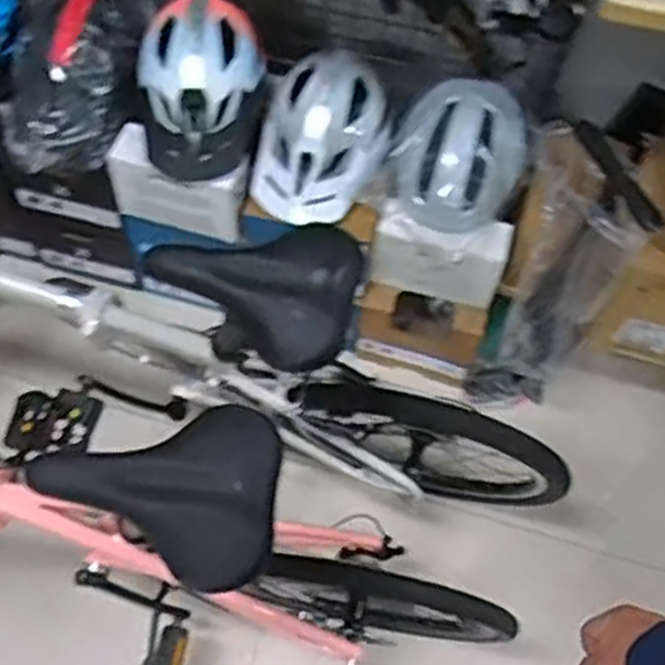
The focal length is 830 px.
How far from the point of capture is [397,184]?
1443mm

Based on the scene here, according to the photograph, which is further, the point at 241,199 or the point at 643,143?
the point at 643,143

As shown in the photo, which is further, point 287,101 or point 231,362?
point 287,101

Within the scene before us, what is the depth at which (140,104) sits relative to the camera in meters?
1.408

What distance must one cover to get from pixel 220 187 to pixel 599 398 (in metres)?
0.855

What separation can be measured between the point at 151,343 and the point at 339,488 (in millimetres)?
498

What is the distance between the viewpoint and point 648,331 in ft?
4.751

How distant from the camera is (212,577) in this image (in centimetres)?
75.6

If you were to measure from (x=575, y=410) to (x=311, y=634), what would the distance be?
0.775 m

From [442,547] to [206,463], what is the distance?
78.2cm

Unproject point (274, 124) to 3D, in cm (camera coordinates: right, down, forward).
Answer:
(-9.8, -34.9, 139.9)

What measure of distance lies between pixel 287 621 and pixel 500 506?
507 millimetres

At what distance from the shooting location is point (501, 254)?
1427mm

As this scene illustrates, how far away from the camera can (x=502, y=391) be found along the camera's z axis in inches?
66.09

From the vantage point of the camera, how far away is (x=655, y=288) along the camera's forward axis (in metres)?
1.339

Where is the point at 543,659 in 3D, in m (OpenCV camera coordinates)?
(0.332, 0.516, 1.333)

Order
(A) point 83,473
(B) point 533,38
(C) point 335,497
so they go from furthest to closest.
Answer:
(C) point 335,497 → (B) point 533,38 → (A) point 83,473

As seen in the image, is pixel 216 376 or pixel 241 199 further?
pixel 241 199

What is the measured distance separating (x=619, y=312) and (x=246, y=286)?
0.779m

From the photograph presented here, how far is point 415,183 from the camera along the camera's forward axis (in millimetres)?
1430

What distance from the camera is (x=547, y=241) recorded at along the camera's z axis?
1344 millimetres

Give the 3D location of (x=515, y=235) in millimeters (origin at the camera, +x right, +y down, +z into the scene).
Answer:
(318, -169, 1470)

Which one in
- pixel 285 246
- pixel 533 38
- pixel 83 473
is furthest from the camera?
pixel 533 38
